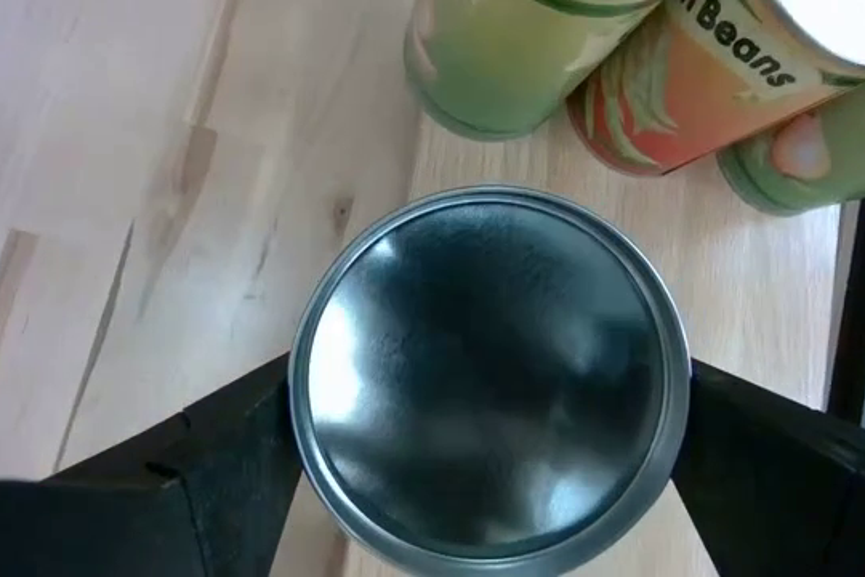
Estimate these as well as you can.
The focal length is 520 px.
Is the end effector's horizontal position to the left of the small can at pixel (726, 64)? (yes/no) yes
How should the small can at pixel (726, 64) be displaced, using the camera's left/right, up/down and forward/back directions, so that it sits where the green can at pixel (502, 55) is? 5.9 centimetres to the left, 0.6 centimetres up, 0.8 centimetres forward
